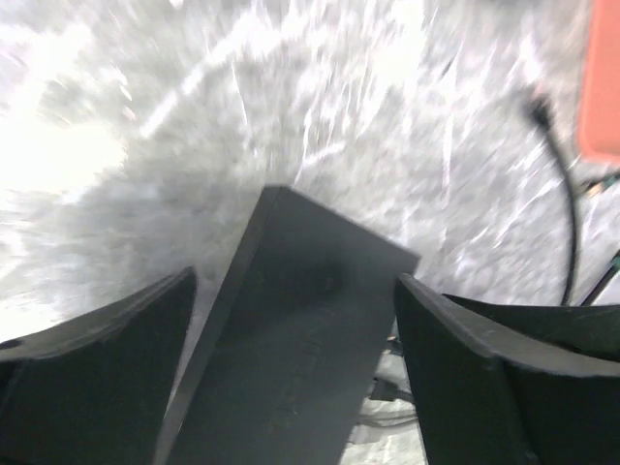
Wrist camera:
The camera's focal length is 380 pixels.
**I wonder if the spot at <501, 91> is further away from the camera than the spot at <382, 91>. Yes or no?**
Yes.

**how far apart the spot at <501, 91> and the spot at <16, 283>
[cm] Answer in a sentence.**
Taking depth into account, the spot at <501, 91> and the spot at <16, 283> are 31.9 cm apart.

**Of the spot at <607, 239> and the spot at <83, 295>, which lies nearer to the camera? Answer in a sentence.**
Between the spot at <607, 239> and the spot at <83, 295>, the one that comes first in depth is the spot at <83, 295>.

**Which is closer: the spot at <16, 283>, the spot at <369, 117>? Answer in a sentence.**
Of the spot at <369, 117> and the spot at <16, 283>, the one nearer the lens is the spot at <16, 283>.

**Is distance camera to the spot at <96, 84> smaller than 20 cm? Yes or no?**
Yes.

